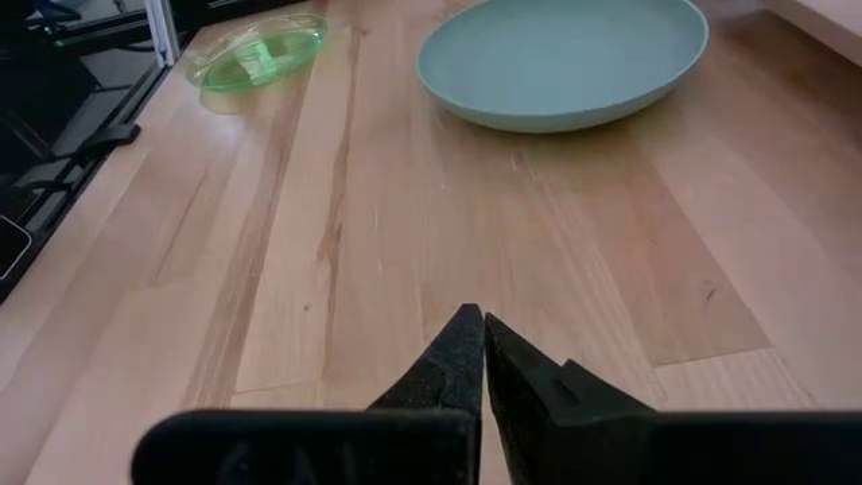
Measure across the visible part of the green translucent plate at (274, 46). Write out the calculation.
True size: about 16.0 cm
Edges: (187, 78), (326, 31)
Size in the image = sqrt((326 - 187)^2 + (78 - 31)^2) = 147 px
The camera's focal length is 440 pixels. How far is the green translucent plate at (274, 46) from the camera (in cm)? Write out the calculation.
Distance = focal length * true size / size in the image = 440 * 16.0 / 147 = 47.9 cm
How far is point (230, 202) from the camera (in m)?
0.305
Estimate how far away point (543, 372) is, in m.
0.070
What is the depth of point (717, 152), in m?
0.247
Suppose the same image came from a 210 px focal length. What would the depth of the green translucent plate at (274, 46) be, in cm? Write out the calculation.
Distance = focal length * true size / size in the image = 210 * 16.0 / 147 = 22.9 cm
